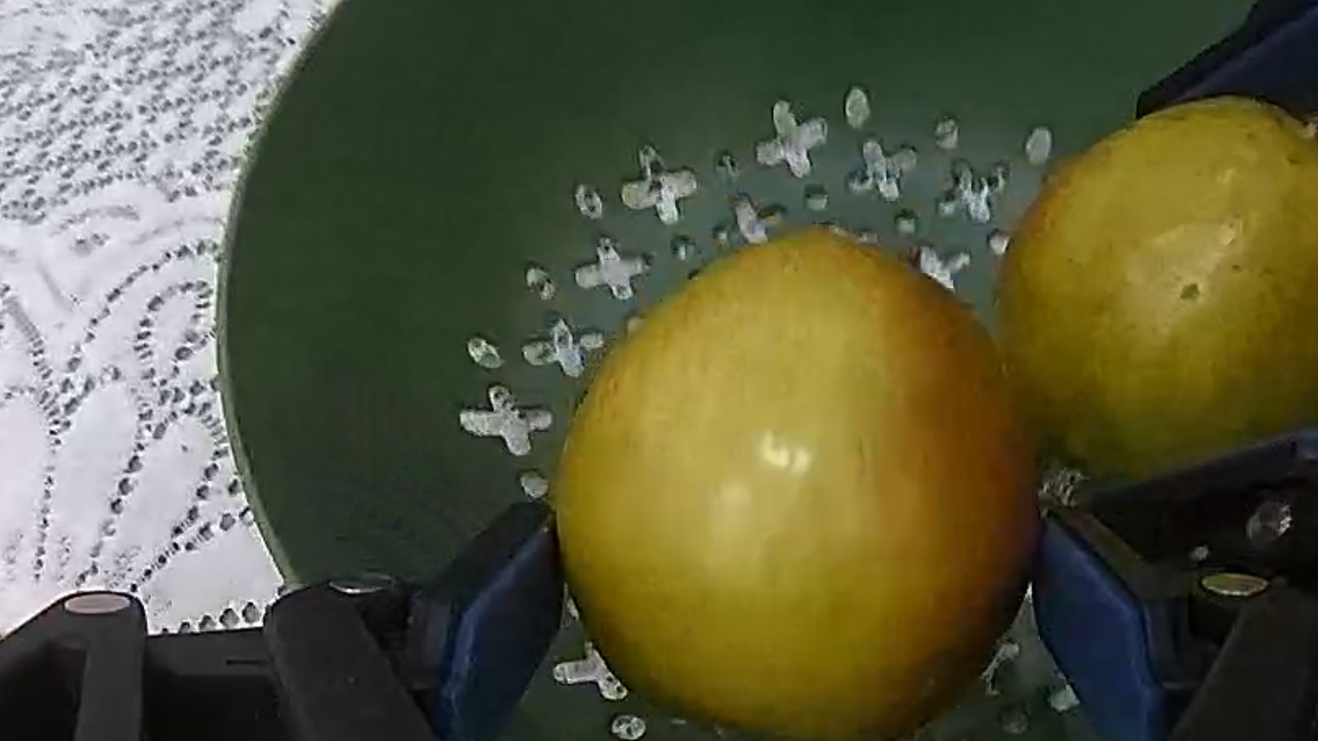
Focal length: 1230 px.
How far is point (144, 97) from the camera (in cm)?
29.6
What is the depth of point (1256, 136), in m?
0.182
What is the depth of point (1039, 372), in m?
0.193
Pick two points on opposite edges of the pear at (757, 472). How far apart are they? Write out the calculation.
Physical size ≈ 5.5 cm
Edges: (578, 406), (1027, 572)
Size in the image = √((1027 − 578)² + (572 − 406)²) = 479 px
